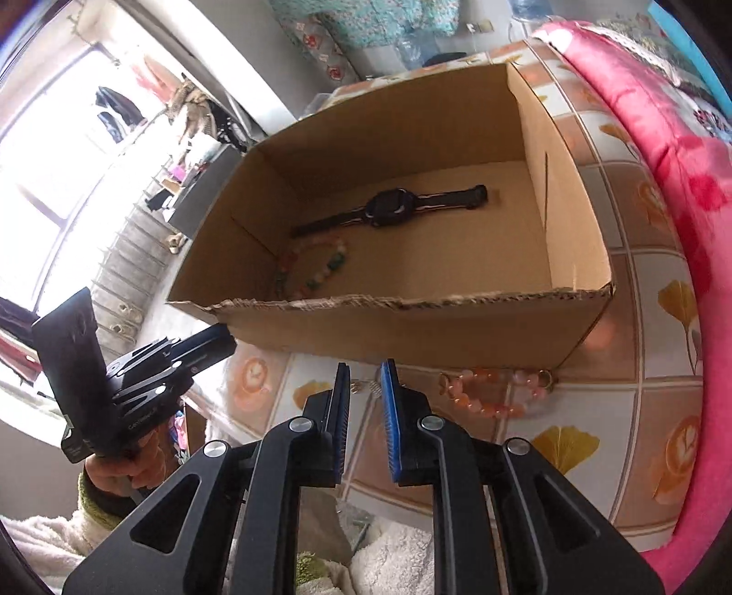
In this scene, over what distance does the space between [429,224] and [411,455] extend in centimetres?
22.6

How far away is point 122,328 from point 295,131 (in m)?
2.44

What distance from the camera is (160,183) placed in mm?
1919

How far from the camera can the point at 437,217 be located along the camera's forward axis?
0.839ft

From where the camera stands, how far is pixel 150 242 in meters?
1.94

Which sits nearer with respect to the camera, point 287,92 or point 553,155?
point 553,155

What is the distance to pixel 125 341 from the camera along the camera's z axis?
1.72m

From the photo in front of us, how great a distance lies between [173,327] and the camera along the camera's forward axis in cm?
150.5

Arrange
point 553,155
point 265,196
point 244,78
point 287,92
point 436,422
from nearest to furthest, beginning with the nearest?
point 436,422, point 553,155, point 265,196, point 244,78, point 287,92

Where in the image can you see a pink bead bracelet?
(492, 389)

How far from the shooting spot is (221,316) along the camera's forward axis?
0.19 metres

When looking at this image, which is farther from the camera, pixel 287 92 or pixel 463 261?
pixel 287 92

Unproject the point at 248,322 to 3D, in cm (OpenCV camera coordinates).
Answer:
(-8.3, 1.5, 19.1)

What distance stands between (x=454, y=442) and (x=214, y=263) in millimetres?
270

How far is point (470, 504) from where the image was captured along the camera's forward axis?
0.05 meters

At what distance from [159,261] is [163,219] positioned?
0.39m

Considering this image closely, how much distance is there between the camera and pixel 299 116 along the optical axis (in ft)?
4.93

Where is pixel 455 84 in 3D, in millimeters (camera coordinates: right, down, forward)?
(83, -194, 185)
